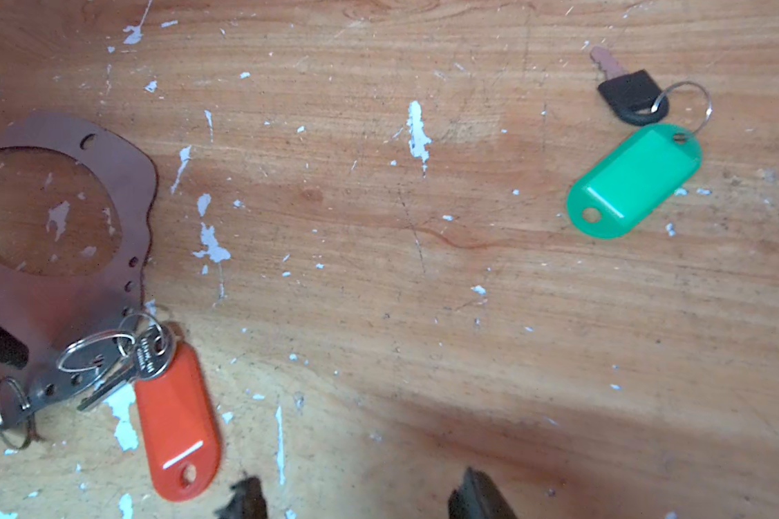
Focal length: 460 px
What is the true length of the orange-tagged key at (180, 437), not its size in pixels? No need to be exact. Tell me briefly. -> I'd guess 0.04m.
is the orange-tagged key at (180, 437) thinner than 0.01m across -> No
What is the direct line distance between the green tagged key at (654, 160) and the orange-tagged key at (180, 437)? No need to be exact. Tell me briefly. -> Approximately 0.18m.
